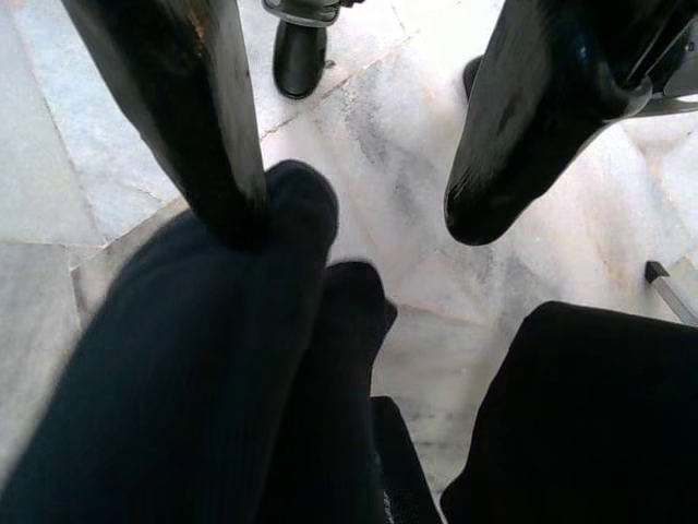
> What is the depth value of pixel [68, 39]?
0.57 m
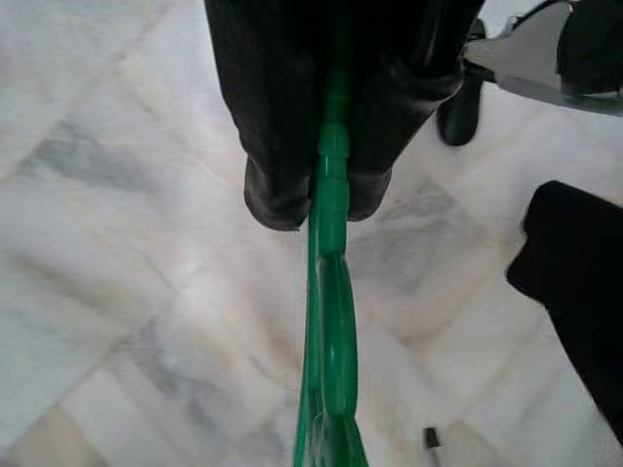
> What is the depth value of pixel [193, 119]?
0.64 m
